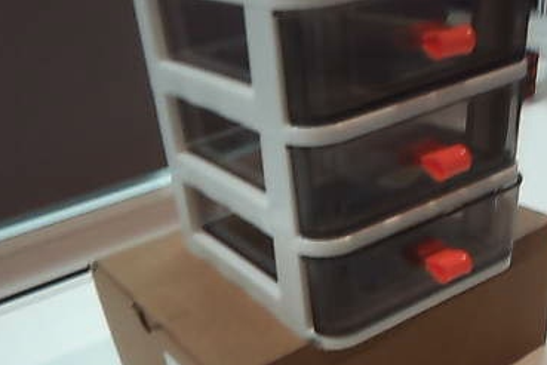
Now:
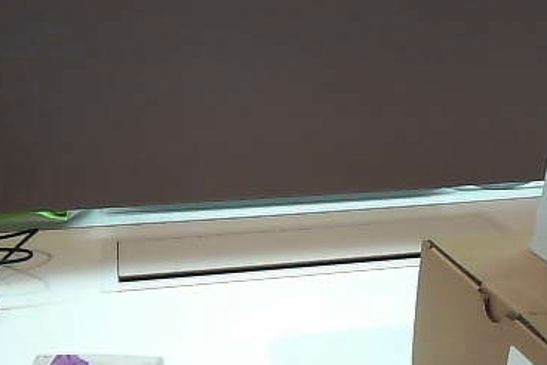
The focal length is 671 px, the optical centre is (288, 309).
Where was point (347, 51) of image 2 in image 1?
[2, 69]
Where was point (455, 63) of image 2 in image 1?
[119, 57]
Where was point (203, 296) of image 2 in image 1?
out of view
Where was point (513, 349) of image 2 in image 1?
[166, 354]
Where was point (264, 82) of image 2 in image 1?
out of view
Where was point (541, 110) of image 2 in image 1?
hidden
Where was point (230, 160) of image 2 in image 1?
out of view
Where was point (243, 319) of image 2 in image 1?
out of view
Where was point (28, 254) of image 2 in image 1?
out of view
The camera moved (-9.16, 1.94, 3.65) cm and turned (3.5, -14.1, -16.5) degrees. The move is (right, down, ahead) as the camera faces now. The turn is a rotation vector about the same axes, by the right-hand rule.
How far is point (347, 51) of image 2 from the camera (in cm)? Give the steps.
In image 1: (2, 69)
Lens distortion: small
Without the rotation = (2, 69) rotated by (-3.5, 14.1, 16.5) degrees = (250, 83)
Shift in x = 250 - 347 = -97 px
Pixels from centre = 250 - 288 = -38 px
Depth = (focal length * move right - pixels from centre * move ahead) / shift = (671 * (-9.16) - (-38) * 3.65) / (-97) = (-6146.36 - (-138.7)) / (-97) = -6007.66 / (-97) = 61.9 cm
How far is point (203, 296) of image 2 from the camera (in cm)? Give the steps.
In image 1: out of view, so can't triangulate
Estimated depth: about 53.2 cm
